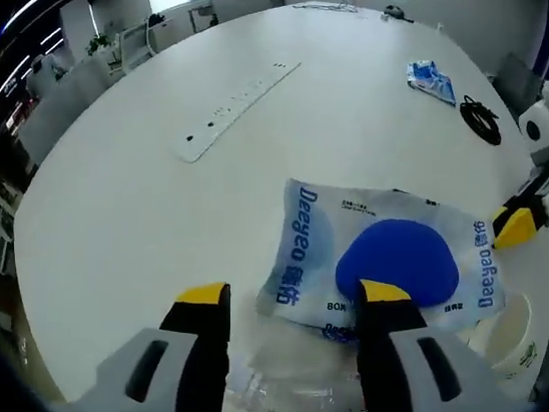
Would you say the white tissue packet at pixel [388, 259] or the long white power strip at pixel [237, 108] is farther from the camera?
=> The long white power strip
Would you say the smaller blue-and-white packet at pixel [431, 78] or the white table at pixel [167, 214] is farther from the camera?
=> The smaller blue-and-white packet
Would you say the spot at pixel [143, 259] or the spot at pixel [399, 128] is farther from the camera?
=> The spot at pixel [399, 128]
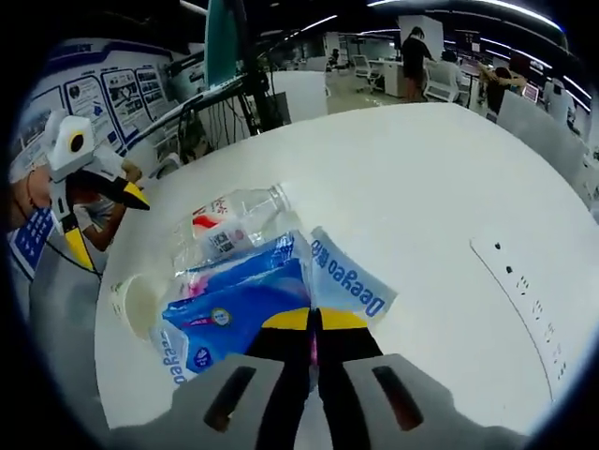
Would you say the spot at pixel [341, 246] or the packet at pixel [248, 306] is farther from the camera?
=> The spot at pixel [341, 246]
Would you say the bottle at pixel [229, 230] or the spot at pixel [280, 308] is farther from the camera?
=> The bottle at pixel [229, 230]
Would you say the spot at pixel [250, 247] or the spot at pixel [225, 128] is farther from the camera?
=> The spot at pixel [225, 128]
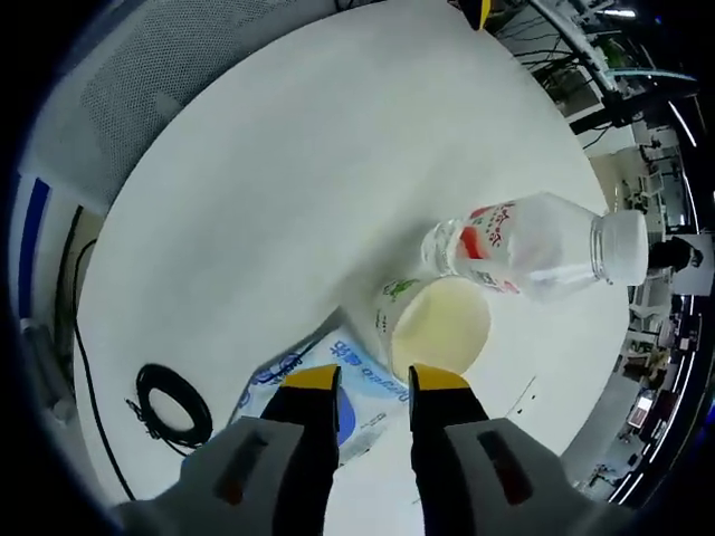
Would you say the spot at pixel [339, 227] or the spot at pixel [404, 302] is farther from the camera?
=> The spot at pixel [339, 227]
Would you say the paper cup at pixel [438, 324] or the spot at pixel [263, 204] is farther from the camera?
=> The spot at pixel [263, 204]
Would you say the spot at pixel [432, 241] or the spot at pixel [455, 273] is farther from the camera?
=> The spot at pixel [432, 241]
